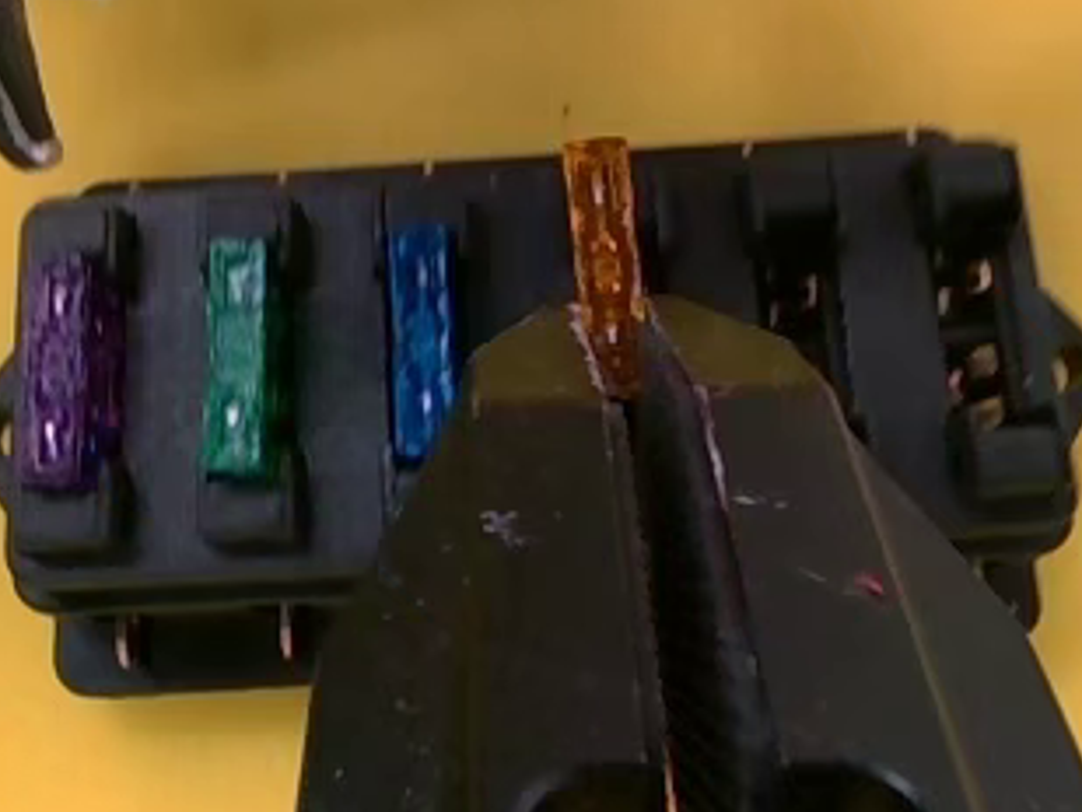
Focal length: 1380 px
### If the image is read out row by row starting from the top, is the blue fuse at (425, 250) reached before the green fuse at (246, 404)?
Yes

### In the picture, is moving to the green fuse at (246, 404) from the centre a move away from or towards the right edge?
Away from

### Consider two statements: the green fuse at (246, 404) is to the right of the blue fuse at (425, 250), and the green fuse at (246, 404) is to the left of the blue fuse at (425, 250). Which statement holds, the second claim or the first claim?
The second claim

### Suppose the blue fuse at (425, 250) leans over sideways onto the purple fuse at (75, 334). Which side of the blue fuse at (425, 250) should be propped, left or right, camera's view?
Left

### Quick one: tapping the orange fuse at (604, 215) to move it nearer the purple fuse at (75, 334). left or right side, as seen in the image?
Right

